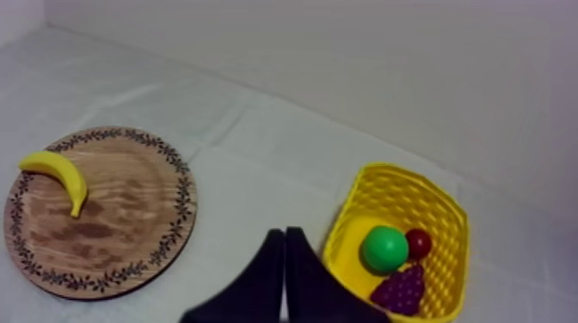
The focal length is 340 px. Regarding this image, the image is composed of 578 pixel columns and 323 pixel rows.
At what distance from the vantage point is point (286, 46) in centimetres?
61.5

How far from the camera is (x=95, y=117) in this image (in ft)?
1.726

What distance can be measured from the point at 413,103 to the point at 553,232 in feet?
1.486

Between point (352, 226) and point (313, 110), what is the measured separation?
0.278 meters

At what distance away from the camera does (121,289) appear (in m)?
0.332

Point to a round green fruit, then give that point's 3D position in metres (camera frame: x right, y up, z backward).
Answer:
[384,250], at (0.113, -0.114, -0.416)

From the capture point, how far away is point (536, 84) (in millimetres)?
497

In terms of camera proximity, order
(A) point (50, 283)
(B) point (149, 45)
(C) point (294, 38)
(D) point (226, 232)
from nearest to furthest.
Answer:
(A) point (50, 283) < (D) point (226, 232) < (C) point (294, 38) < (B) point (149, 45)

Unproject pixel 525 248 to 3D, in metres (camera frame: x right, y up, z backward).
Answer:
(0.450, -0.171, -0.537)

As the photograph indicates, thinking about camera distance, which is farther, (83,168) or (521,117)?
(521,117)

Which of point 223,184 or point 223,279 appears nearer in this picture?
point 223,279

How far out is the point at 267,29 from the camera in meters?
0.607

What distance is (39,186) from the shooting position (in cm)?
39.7

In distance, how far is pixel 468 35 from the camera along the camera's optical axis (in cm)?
49.8

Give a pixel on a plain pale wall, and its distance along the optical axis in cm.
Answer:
[344,52], 59.1 cm

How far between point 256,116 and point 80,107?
0.348m

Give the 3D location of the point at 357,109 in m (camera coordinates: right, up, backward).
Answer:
(0.115, 0.105, -0.644)

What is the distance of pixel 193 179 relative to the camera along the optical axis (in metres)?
0.471

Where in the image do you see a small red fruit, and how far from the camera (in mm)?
(420, 242), 445 mm

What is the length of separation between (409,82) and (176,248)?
1.576 ft
